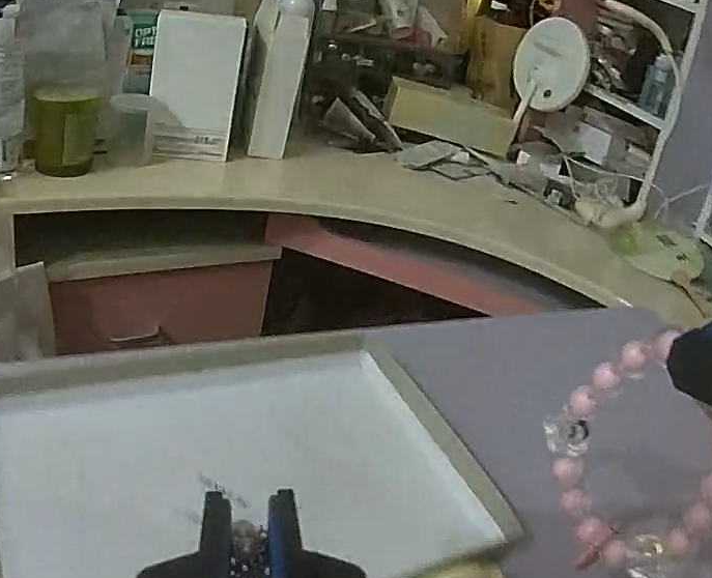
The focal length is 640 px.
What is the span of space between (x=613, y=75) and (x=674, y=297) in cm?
40.2

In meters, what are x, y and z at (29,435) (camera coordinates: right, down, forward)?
(-0.189, 0.084, 0.329)

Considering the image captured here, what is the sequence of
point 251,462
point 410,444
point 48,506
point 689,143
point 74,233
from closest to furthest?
point 48,506, point 251,462, point 410,444, point 74,233, point 689,143

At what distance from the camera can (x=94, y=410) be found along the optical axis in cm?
36.0

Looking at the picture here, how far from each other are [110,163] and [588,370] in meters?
0.575

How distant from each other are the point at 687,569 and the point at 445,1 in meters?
1.087

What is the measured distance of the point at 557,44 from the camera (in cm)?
97.8

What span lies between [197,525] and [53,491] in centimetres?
8.2

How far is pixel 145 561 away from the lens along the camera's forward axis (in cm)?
28.2

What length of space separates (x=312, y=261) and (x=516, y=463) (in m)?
0.505

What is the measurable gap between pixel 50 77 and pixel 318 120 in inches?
17.12

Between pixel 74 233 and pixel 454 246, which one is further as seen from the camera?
pixel 454 246

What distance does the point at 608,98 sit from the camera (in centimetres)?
96.4

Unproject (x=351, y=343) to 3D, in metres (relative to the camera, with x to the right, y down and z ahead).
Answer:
(-0.003, 0.039, 0.454)

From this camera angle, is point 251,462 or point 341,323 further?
point 341,323

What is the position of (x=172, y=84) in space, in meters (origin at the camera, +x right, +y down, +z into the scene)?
(-0.214, -0.254, 0.726)

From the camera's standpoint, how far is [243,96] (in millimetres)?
801

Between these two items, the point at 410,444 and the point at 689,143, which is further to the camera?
the point at 689,143

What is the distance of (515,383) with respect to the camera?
498mm

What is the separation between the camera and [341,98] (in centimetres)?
98.4

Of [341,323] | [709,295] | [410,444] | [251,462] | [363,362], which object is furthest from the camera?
[341,323]

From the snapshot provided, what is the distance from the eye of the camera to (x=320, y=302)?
1.163 metres

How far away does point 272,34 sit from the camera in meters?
0.757
